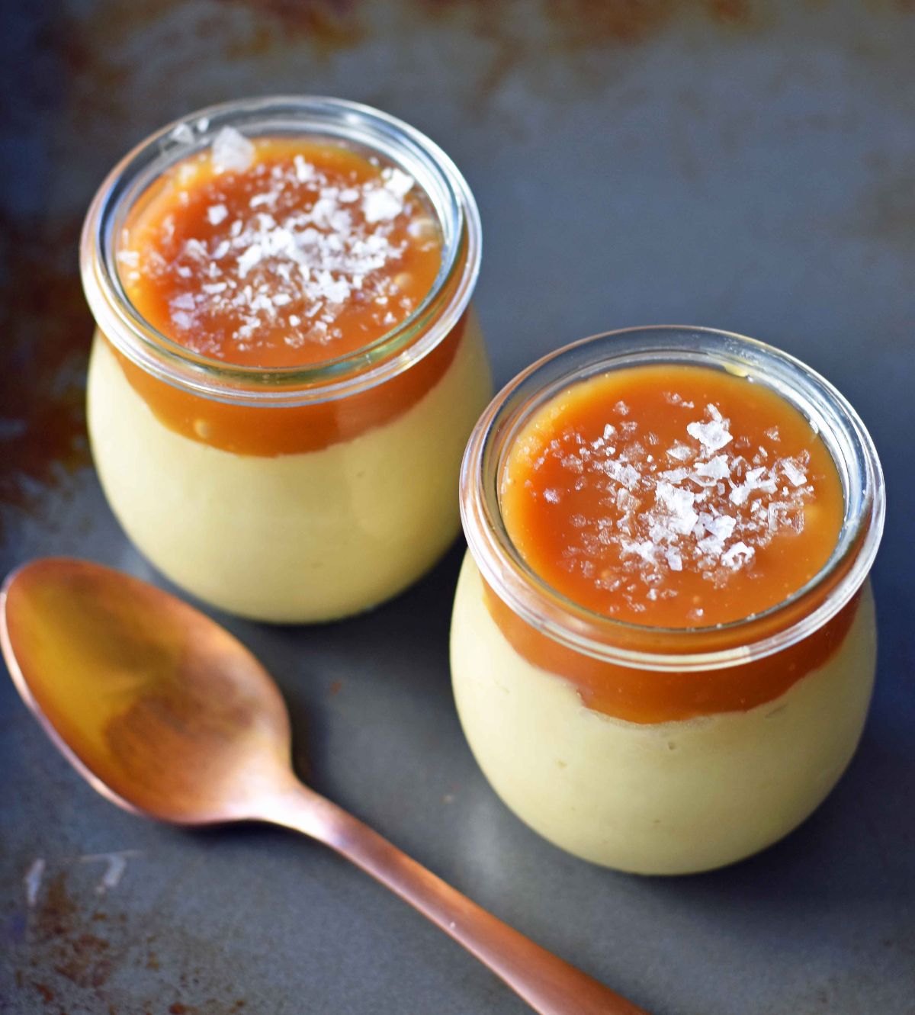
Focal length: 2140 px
Looking at the dessert in jar at (666, 595), how wide is it? Answer in inches. Round it. 3 inches
Depth to the glass jar rim at (668, 638), please. Answer in inches. Round it. 13 inches
Find the distance between the dessert in jar at (666, 595) and the camera. Answer in inches. Round it. 13 inches
gripper aperture needed for the glass jar rim at (668, 638)? Answer in inches. Round it. 3 inches
